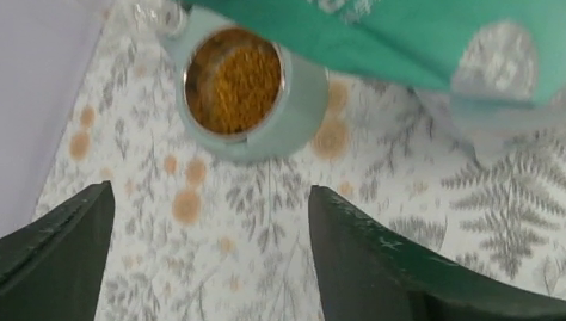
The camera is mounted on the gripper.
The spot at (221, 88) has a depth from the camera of 53.7 centimetres.
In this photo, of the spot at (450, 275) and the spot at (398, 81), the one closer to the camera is the spot at (450, 275).
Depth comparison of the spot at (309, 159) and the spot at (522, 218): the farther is the spot at (309, 159).
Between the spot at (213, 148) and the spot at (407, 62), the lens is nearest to the spot at (407, 62).
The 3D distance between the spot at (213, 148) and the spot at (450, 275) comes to 43.0 centimetres.
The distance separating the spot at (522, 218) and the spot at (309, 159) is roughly 18.6 centimetres.
